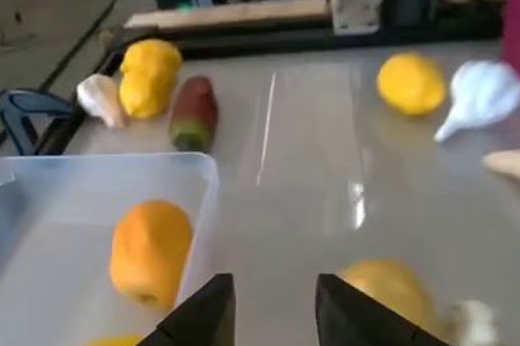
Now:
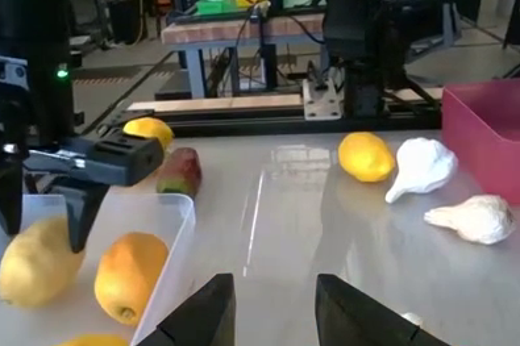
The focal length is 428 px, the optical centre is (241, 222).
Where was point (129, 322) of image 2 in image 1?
[153, 310]
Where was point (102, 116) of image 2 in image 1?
[98, 20]
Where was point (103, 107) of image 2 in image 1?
[98, 9]
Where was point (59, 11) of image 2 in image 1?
moved
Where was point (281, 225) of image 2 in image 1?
[314, 172]
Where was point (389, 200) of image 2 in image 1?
[439, 139]
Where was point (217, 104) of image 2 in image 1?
[230, 14]
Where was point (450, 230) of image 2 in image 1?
[516, 179]
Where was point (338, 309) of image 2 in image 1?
on the gripper
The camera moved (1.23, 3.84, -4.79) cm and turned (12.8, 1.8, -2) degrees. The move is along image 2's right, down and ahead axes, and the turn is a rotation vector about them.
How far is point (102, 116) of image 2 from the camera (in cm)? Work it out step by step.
Same point in image 1: (98, 20)
Lens distortion: small
Corrected for the turn = (98, 20) rotated by (-12.8, -1.8, 2) degrees = (99, 121)
Parallax in y = 121 − 116 = 5 px, too small to triangulate
Depth ≈ 323.5 cm
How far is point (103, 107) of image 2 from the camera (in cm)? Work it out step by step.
Same point in image 1: (98, 9)
Lens distortion: small
Corrected for the turn = (98, 9) rotated by (-12.8, -1.8, 2) degrees = (100, 112)
Parallax in y = 112 − 107 = 5 px, too small to triangulate
Depth ≈ 342.1 cm
